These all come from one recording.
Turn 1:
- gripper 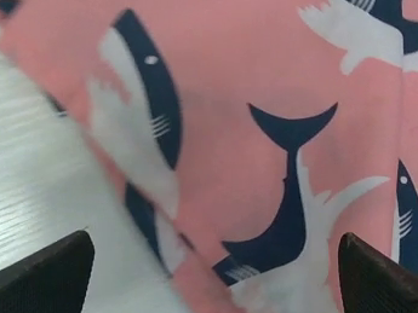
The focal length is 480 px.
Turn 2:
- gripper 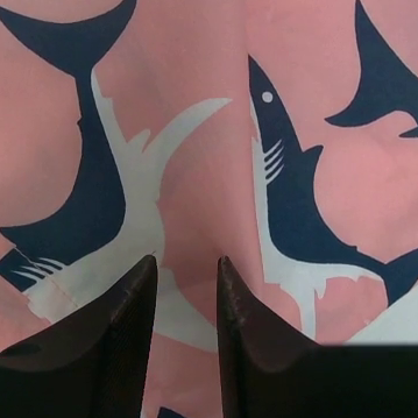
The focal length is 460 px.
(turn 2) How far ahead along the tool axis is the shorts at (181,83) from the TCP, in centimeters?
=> 5.0 centimeters
